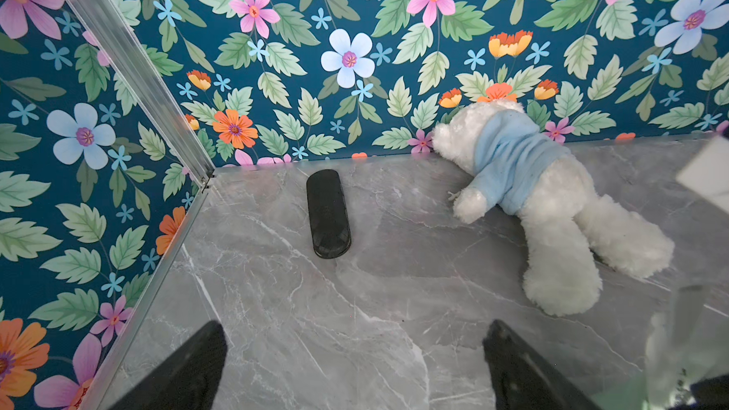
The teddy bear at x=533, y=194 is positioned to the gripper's right.
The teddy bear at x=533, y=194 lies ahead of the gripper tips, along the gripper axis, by 24.0 cm.
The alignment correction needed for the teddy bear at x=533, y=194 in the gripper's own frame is 22.1 cm to the right and 8.7 cm down.
